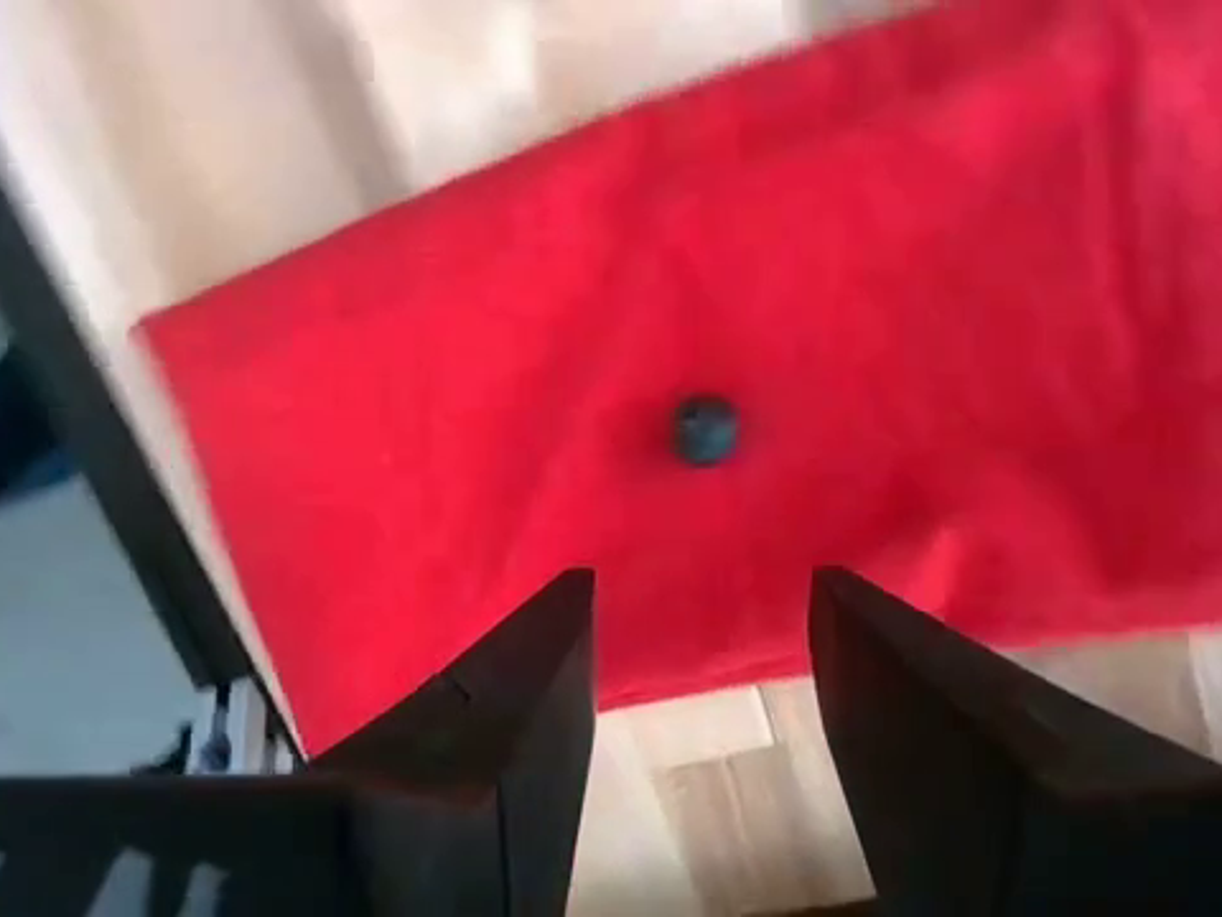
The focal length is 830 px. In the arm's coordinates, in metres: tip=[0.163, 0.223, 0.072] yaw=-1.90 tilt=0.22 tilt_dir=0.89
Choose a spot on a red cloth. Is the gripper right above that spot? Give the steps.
Red cloth: pixel (920, 238)
Where the gripper would land: (751, 464)
Error right in the picture ≈ 0.029 m
Error up in the picture ≈ 0.045 m
Picture right, in the arm's axes = (cos(yaw), sin(yaw)) = (cos(-1.90), sin(-1.90)) = (-0.323, -0.946)
Picture up, in the arm's axes = (-sin(yaw), cos(yaw)) = (0.946, -0.323)
Move = error right × picture right + error up × picture up = 0.029 × (-0.323, -0.946) + 0.045 × (0.946, -0.323) = (0.033, -0.042) m
Target = tip + move = (0.163, 0.223) + (0.033, -0.042) = (0.196, 0.181) m
Distance to move = √(0.033² + (-0.042)²) = 0.053 m
Lined up (within 0.02 m)? 0.053 ≥ 0.02, so no
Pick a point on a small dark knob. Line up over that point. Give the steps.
Small dark knob: pixel (706, 419)
Where the gripper would land: (751, 464)
Error right in the picture ≈ -0.010 m
Error up in the picture ≈ 0.009 m
Picture right, in the arm's axes = (cos(yaw), sin(yaw)) = (cos(-1.90), sin(-1.90)) = (-0.323, -0.946)
Picture up, in the arm's axes = (-sin(yaw), cos(yaw)) = (0.946, -0.323)
Move = error right × picture right + error up × picture up = -0.010 × (-0.323, -0.946) + 0.009 × (0.946, -0.323) = (0.012, 0.007) m
Target = tip + move = (0.163, 0.223) + (0.012, 0.007) = (0.175, 0.230) m
Distance to move = √(0.012² + 0.007²) = 0.014 m
Lined up already (within 0.02 m)? 0.014 < 0.02, so yes
